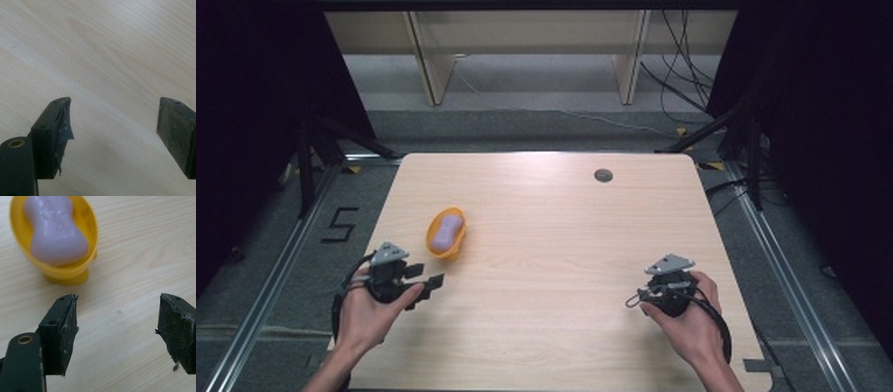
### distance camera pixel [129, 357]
16.2 cm.

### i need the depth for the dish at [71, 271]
15.2 cm.

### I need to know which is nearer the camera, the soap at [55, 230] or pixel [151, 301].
The soap at [55, 230].

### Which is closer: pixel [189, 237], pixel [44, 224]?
Pixel [44, 224].

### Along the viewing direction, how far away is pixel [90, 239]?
16.8 cm.

